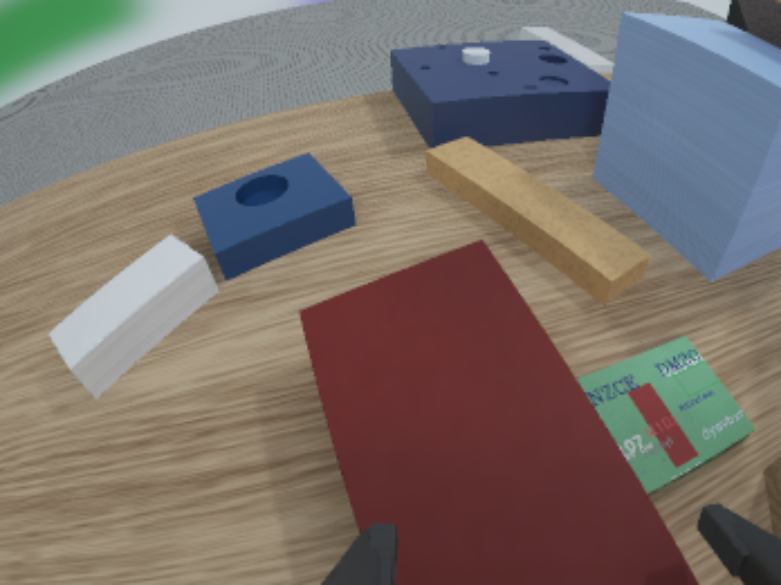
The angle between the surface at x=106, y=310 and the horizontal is 0°.
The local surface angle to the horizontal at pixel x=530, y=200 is 0°.
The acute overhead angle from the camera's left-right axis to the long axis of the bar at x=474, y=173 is 57°.
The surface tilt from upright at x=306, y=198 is 90°.
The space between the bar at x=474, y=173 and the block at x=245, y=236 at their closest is 65 mm.
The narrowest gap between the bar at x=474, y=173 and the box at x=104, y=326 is 153 mm.
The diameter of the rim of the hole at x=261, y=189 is 34 mm.
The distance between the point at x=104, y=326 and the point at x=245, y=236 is 88 mm.
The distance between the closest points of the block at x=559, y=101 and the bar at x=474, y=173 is 11 mm.
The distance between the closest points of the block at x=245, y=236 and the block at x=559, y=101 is 82 mm.
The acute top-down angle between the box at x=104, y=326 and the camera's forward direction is 44°.
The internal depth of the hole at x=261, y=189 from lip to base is 10 mm.
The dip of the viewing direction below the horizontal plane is 45°.
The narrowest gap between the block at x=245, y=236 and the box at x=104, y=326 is 7 mm.
